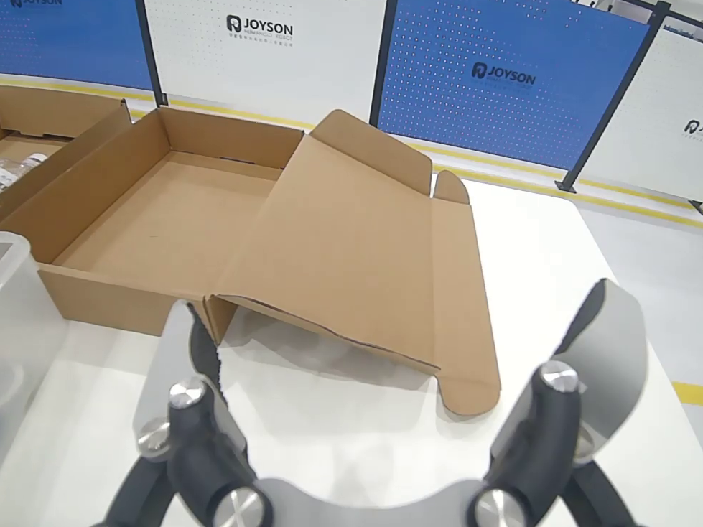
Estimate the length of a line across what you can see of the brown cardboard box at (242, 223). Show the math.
Physical size ≈ 47.9 cm
Endpoints: (57, 178), (482, 282)
Size in the image = √((482 - 57)² + (282 - 178)²) = 438 px
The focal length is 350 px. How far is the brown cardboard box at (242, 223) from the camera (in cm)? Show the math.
Depth = focal length × physical size / size in the image = 350 × 47.9 / 438 = 38.3 cm
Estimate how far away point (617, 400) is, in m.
0.08
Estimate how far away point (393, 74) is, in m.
2.16
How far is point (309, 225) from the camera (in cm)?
35.6
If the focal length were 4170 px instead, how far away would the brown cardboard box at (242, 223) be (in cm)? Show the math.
Depth = focal length × physical size / size in the image = 4170 × 47.9 / 438 = 456.0 cm
